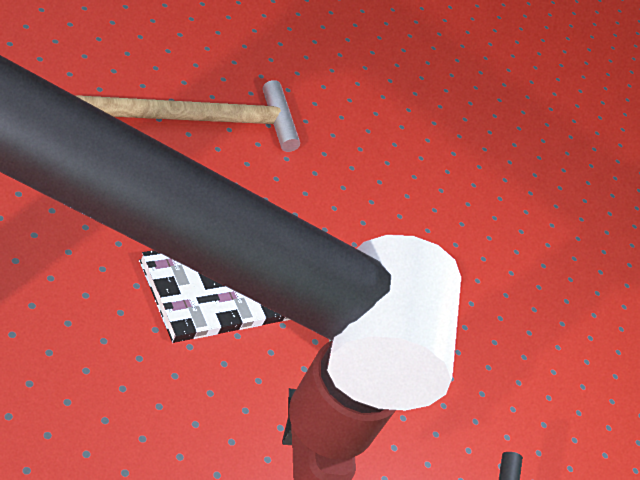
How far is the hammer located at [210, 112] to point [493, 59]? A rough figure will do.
roughly 0.6 m
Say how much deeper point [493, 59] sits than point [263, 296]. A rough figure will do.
roughly 1.1 m
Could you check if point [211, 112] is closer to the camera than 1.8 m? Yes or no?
yes
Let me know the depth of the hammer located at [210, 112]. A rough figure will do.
roughly 1.4 m
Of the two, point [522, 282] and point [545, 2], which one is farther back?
point [545, 2]
